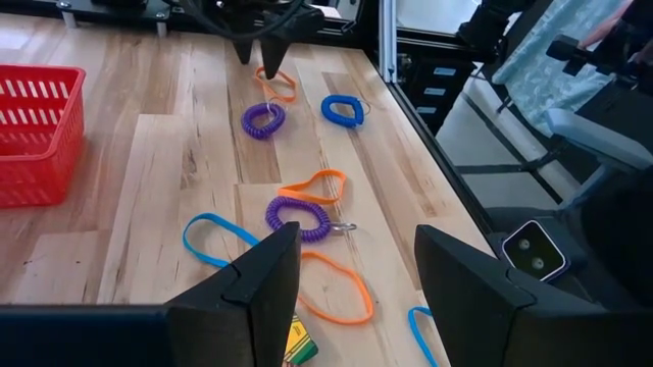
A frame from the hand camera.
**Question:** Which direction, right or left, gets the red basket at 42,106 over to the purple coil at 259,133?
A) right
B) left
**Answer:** A

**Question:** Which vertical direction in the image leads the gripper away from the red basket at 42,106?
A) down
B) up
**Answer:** A

